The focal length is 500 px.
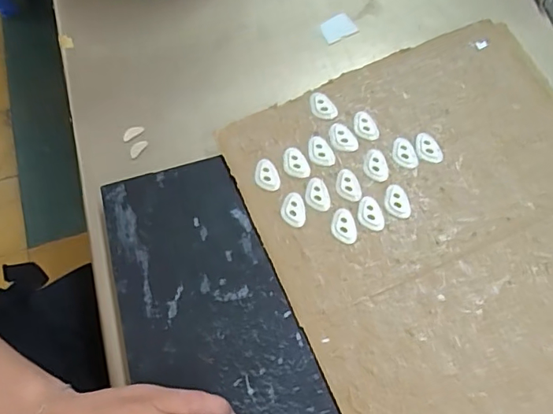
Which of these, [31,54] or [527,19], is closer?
[527,19]

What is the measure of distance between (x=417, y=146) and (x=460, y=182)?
40 millimetres

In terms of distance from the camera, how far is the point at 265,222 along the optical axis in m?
0.351

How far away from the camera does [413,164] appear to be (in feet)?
1.179

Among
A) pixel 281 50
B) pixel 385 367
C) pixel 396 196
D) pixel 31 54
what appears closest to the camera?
pixel 385 367

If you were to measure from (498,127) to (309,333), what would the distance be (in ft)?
0.676

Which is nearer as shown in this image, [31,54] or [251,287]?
[251,287]

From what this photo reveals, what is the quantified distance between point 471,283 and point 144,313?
21.9 cm

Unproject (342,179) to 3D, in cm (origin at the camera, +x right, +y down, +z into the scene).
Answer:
(4.7, -2.0, 35.7)

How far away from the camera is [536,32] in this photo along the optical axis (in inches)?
17.03

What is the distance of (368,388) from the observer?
306mm

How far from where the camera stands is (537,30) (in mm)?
434

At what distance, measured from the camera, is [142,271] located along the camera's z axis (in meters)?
0.348

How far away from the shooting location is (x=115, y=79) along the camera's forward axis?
44.4 cm

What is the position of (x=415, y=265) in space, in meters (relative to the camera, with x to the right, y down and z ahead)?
(0.093, 0.039, 0.333)

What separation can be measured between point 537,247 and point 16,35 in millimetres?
1454

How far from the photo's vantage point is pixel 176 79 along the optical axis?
0.435m

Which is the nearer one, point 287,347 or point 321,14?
point 287,347

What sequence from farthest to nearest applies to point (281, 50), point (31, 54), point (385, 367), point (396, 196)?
1. point (31, 54)
2. point (281, 50)
3. point (396, 196)
4. point (385, 367)

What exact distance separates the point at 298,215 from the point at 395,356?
0.372 feet

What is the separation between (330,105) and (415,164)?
7.9cm

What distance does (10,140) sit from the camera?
1.239 meters

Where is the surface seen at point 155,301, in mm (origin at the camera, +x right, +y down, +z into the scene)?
(-83, 64, 339)
